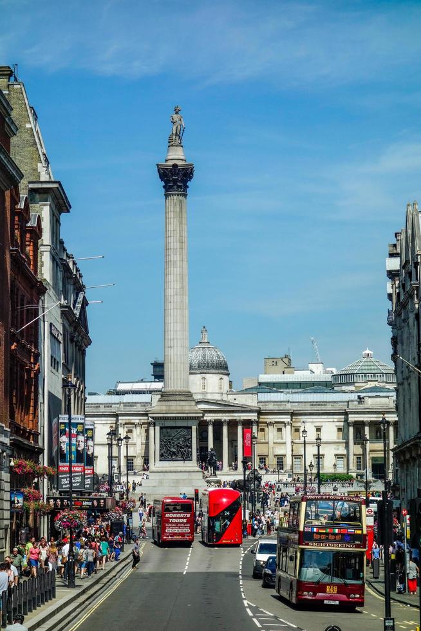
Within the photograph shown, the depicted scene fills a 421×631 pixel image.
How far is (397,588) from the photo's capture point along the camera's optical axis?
55.1 meters

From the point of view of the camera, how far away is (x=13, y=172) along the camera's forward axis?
50.8m

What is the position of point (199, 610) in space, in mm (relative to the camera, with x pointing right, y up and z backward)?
(-393, -10269, -43219)

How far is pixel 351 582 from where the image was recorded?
4375 cm

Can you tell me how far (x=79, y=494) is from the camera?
7838 cm

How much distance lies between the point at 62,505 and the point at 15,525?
1278 centimetres

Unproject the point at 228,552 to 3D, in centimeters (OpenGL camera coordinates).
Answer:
(112, -1503, -7875)

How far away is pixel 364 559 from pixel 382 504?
11.8 meters

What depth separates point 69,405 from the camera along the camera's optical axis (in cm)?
6794

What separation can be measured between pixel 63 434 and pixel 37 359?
180 inches

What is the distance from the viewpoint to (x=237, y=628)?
36781mm

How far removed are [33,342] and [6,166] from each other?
20428 mm

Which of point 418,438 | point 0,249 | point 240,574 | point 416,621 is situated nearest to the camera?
point 416,621

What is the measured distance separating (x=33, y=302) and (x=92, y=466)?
1196 cm

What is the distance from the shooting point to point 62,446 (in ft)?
232

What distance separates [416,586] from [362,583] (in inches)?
448

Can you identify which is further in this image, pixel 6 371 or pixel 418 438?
pixel 418 438

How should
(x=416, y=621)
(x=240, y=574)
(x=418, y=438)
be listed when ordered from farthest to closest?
(x=418, y=438)
(x=240, y=574)
(x=416, y=621)

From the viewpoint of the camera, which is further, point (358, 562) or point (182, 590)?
point (182, 590)

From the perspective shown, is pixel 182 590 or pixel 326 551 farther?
pixel 182 590

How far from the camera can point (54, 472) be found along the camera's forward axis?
70000 mm

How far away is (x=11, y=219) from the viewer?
58656mm

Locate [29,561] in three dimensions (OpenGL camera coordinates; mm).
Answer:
(-7580, -10336, -52031)
